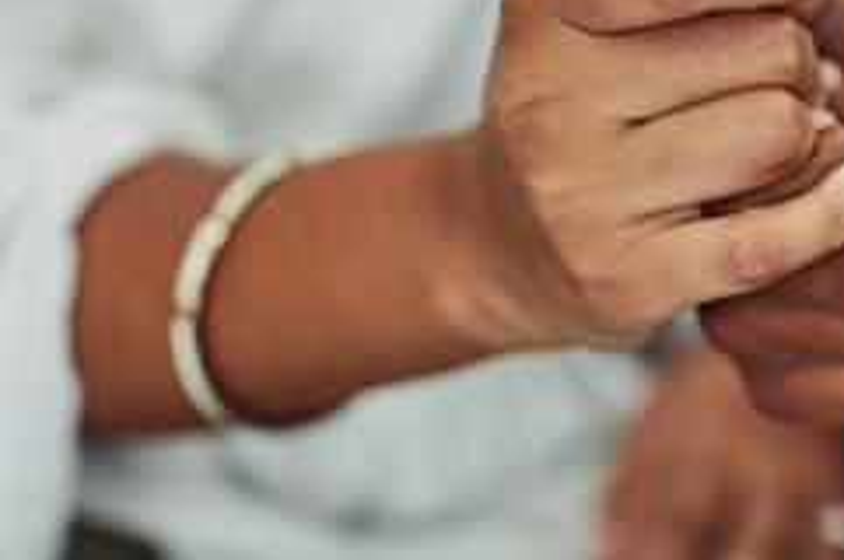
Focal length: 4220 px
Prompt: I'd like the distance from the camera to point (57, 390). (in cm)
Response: 102.0

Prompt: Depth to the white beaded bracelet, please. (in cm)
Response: 99.8

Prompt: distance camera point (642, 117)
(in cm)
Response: 88.8

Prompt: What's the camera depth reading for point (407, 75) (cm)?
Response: 114.4

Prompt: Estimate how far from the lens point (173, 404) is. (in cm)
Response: 101.9

